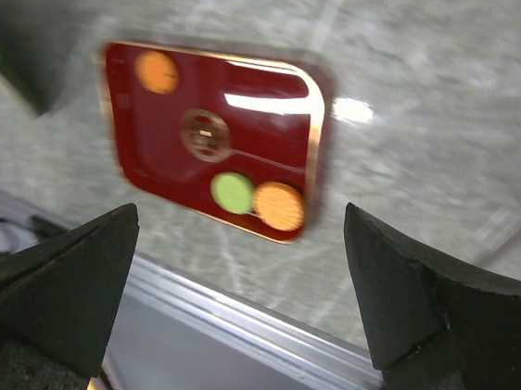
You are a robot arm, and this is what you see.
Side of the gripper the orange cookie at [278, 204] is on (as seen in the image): right
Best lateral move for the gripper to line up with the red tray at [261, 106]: right.
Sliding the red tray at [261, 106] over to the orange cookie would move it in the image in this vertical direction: down.
